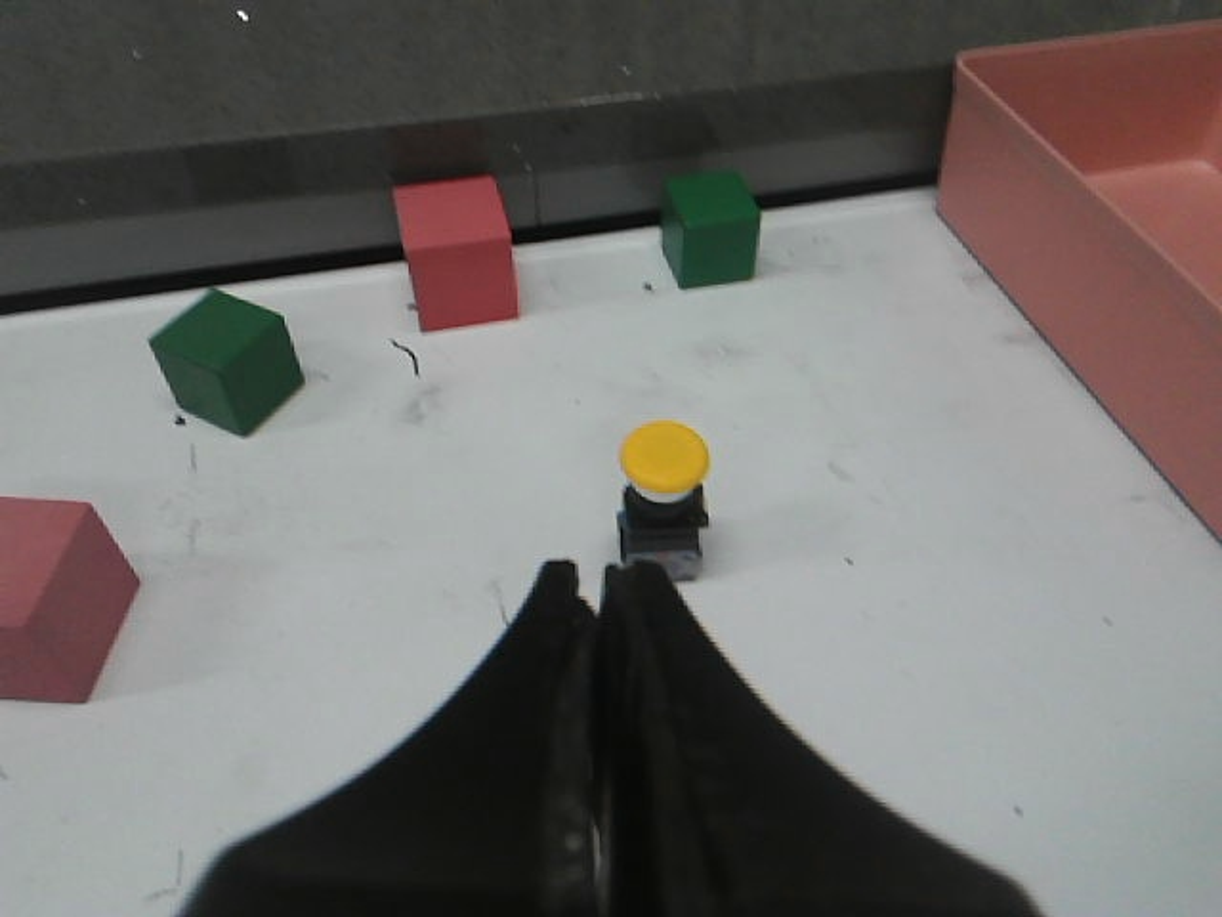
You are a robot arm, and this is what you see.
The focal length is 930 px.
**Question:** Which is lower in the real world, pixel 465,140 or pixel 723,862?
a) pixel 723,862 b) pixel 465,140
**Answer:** b)

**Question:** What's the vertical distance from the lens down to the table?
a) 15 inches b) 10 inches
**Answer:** a)

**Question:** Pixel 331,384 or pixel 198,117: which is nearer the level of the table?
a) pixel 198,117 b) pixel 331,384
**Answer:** b)

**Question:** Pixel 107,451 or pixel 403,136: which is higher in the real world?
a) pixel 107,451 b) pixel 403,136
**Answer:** b)

